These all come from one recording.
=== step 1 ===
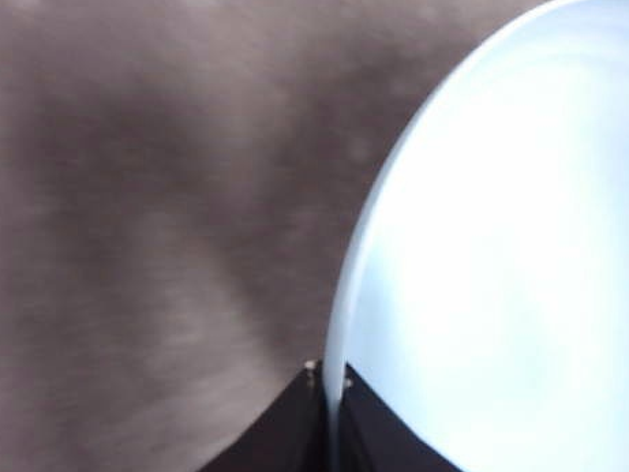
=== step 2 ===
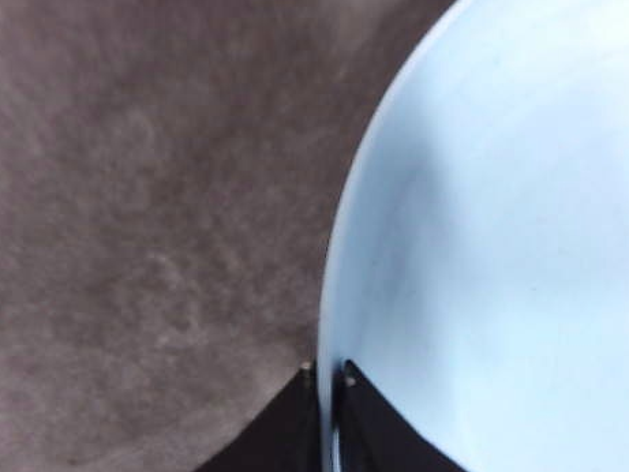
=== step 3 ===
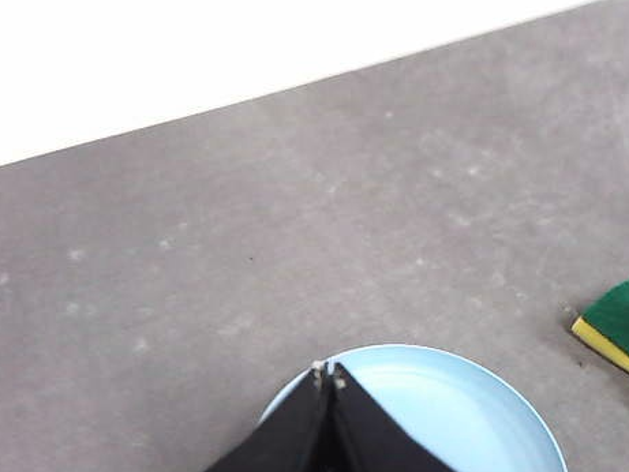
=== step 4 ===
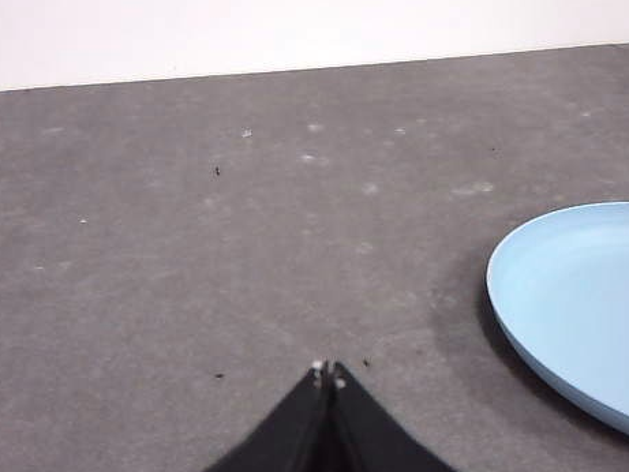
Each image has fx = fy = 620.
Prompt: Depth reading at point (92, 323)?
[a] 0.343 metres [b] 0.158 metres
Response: a

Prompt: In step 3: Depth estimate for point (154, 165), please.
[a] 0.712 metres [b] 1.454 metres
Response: a

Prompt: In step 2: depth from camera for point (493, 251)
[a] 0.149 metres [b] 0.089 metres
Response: a

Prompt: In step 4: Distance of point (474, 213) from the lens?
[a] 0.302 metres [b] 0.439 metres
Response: b

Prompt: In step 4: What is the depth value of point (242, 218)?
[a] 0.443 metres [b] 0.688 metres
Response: a

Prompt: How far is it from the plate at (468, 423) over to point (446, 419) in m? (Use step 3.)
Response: 0.015 metres

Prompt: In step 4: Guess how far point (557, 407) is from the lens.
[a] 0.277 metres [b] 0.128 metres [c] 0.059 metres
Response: a

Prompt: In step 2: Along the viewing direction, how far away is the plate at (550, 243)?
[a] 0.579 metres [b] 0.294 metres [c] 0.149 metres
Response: c

